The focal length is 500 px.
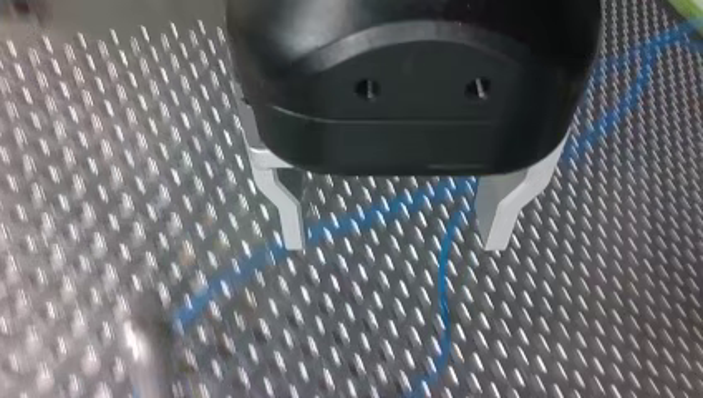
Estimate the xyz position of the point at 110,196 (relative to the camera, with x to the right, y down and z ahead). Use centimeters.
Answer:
(-13.9, -1.0, 28.5)

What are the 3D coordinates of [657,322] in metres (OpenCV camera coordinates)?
(0.218, 0.078, 0.367)

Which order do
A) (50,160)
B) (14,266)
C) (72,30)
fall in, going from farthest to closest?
(72,30), (50,160), (14,266)

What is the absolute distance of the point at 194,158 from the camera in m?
0.313

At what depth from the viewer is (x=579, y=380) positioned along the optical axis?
12.73 inches

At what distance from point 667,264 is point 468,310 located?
190 millimetres

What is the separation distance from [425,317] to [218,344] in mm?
123

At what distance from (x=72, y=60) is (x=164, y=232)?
5.32 inches

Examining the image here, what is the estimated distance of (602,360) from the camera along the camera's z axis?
33.6cm

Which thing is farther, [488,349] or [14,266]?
[488,349]

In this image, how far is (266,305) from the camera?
0.926ft

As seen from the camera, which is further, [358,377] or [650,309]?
[650,309]

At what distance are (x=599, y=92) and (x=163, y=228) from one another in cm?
41.1

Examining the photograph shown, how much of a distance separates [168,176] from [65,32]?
0.127m

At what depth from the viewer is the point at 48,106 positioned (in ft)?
0.985

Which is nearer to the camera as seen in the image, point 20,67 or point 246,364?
point 246,364

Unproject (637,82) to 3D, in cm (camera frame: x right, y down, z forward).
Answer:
(28.2, -13.3, 50.8)

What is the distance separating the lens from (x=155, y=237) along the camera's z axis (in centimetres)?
28.1

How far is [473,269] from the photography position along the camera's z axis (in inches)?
13.29

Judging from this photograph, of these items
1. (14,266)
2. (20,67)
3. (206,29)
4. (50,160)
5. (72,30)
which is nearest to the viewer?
(14,266)

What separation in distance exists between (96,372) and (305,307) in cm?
10.8

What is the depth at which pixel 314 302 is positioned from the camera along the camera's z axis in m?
0.292

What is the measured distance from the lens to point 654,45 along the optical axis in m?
0.554
